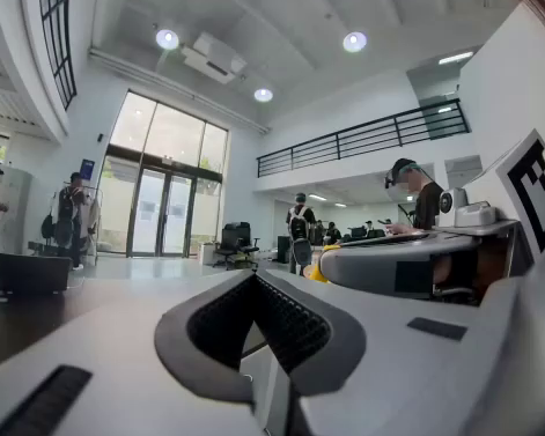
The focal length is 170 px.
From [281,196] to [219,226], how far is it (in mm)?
2719

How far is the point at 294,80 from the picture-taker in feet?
14.306

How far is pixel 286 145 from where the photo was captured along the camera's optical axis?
519.2cm

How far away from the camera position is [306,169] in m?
4.665

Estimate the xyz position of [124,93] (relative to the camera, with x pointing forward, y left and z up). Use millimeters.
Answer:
(2591, 3513, 2864)

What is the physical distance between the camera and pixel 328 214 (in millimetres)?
7546

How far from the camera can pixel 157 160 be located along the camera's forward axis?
148.77 inches

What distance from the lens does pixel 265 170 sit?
5.756 m

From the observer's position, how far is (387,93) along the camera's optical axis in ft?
10.510

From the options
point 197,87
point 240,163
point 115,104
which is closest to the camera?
point 115,104

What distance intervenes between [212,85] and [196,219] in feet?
13.717

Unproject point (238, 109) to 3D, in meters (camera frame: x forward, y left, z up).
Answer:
(4.998, 1.069, 3.603)

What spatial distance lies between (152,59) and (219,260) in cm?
573.6

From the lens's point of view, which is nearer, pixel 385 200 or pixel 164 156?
pixel 164 156

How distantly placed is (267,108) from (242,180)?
298.5cm

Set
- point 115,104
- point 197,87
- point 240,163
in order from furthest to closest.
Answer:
point 240,163 → point 197,87 → point 115,104

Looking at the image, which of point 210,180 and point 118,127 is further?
point 210,180

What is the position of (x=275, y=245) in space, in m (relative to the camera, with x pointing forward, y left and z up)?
(6.836, -0.140, -1.078)

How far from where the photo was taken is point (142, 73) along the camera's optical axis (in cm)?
257.5

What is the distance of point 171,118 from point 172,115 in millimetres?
120

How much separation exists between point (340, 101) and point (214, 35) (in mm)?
3761

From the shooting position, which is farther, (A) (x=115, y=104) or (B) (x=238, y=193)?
(B) (x=238, y=193)

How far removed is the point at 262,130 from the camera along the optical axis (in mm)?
5675
